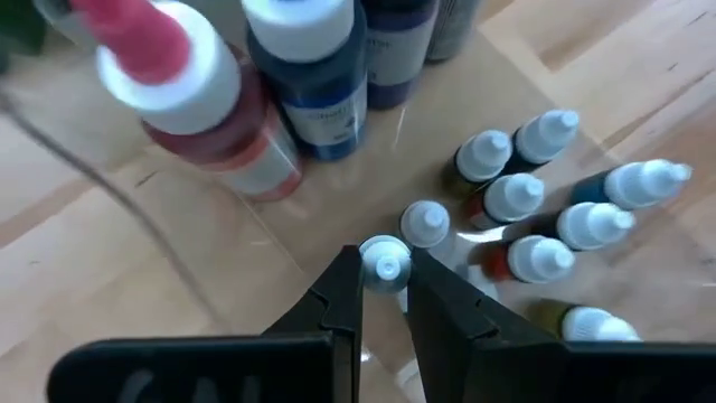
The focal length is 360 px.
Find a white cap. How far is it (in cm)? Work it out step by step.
Position in the image: (302, 28)
Opposite edges: (253, 31), (349, 31)
Span in the image = 349 − 253 = 96 px
Real span ≈ 2.4 cm
Distance = focal length × real span / span in the image = 360 × 2.4 / 96 = 9.0 cm
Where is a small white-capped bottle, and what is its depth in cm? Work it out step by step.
Position in the image: (481, 157)
Opposite edges: (464, 144), (488, 180)
Span in the image = √((488 − 464)² + (180 − 144)²) = 43 px
Real span ≈ 1.7 cm
Distance = focal length × real span / span in the image = 360 × 1.7 / 43 = 14.2 cm
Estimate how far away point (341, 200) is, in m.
0.17
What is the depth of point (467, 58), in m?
0.18
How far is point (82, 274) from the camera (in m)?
0.17
